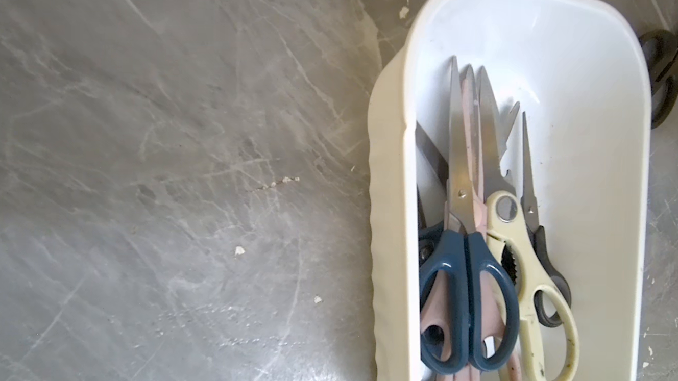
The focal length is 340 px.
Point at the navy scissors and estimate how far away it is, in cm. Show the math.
Position in the image: (461, 256)
Opposite edges: (464, 91), (471, 365)
Apparent span = √((471 − 464)² + (365 − 91)²) = 274 px
Physical span ≈ 14.6 cm
Distance from the camera = focal length × physical span / apparent span = 340 × 14.6 / 274 = 18.1 cm
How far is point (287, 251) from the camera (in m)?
0.18
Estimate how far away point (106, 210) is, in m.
0.15
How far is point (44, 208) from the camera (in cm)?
14.2
